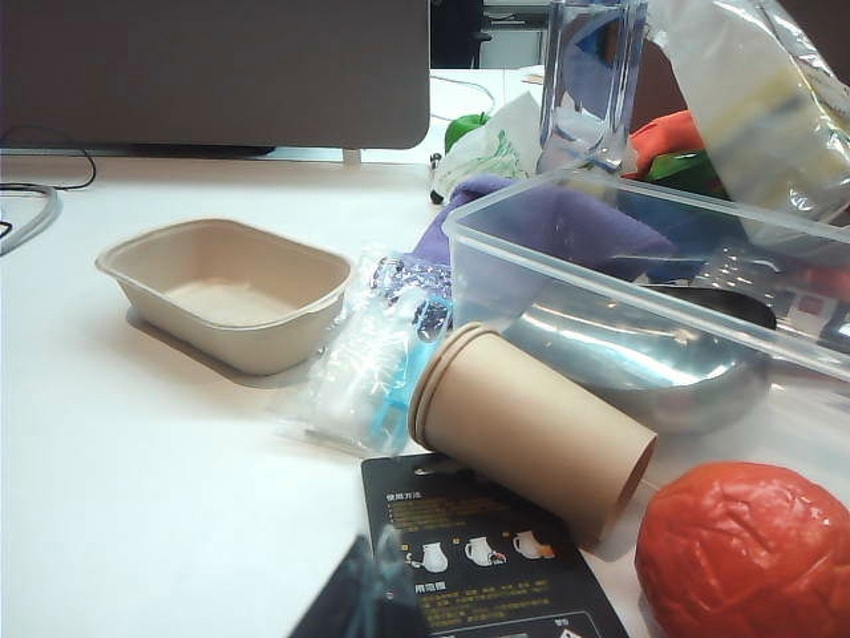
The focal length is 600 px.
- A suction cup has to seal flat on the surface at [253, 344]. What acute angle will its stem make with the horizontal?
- 21 deg
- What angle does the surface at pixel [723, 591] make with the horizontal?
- 51 deg
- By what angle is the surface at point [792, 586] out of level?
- 39 deg
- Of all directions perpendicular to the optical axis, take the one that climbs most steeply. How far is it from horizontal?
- 59 deg
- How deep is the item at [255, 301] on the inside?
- 0.047 meters
